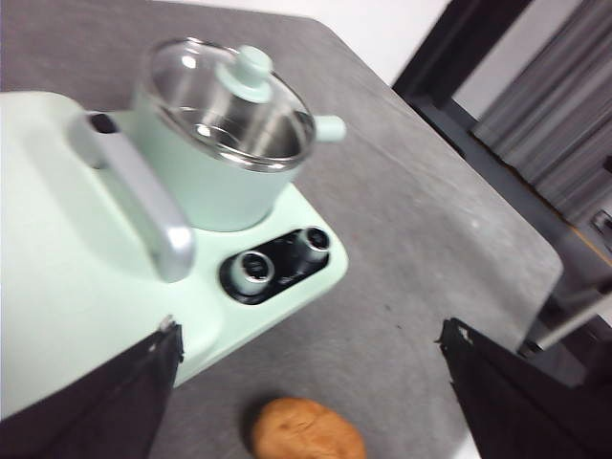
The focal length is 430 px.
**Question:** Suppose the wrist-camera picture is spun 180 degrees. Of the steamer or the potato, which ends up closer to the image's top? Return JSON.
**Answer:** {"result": "the potato"}

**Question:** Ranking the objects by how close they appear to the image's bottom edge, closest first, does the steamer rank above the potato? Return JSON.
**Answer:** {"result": "no"}

